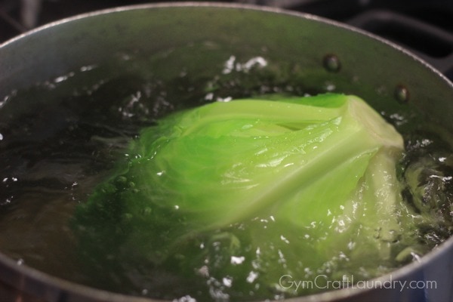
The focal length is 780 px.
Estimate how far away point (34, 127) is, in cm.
46.7
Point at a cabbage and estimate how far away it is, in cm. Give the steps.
Pixel: (250, 200)
Opposite edges: (75, 229), (395, 173)
Size in pixels = sqrt((395 - 75)^2 + (229 - 173)^2) = 325 px
Actual size ≈ 16.5 cm
Distance from the camera = focal length * actual size / size in pixels = 780 * 16.5 / 325 = 39.6 cm
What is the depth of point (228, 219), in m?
0.392
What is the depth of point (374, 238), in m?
0.394
